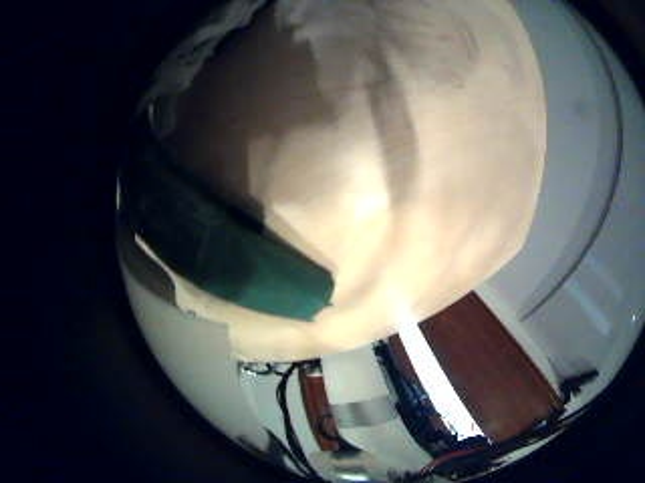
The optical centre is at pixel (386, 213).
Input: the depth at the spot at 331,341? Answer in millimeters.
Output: 129 mm.
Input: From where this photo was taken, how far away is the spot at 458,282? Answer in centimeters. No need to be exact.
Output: 15 cm.
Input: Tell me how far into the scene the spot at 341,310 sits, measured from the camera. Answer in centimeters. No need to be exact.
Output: 11 cm.
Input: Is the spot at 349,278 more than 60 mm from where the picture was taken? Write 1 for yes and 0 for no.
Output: 1
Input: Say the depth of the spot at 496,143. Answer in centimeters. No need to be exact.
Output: 8 cm.
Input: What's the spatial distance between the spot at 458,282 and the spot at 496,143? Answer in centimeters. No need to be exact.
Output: 14 cm.
